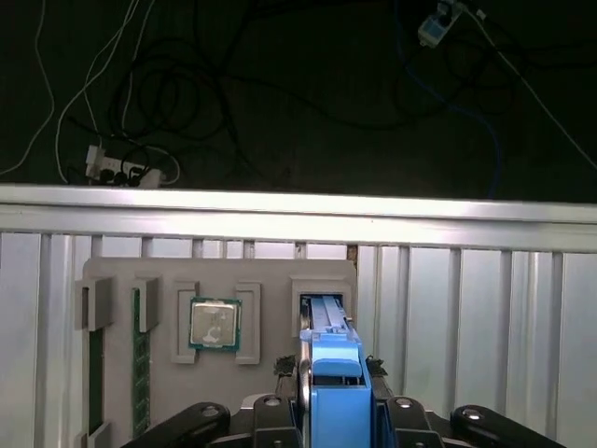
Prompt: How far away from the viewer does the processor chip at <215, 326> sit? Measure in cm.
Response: 26.4 centimetres

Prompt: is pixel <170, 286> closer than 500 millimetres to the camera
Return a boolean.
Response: true

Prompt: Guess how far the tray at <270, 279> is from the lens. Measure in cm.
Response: 27.4 centimetres

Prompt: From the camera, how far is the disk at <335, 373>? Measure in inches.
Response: 5.5 inches

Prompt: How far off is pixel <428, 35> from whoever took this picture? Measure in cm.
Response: 107.2 centimetres

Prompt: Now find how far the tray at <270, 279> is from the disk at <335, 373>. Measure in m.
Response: 0.141 metres

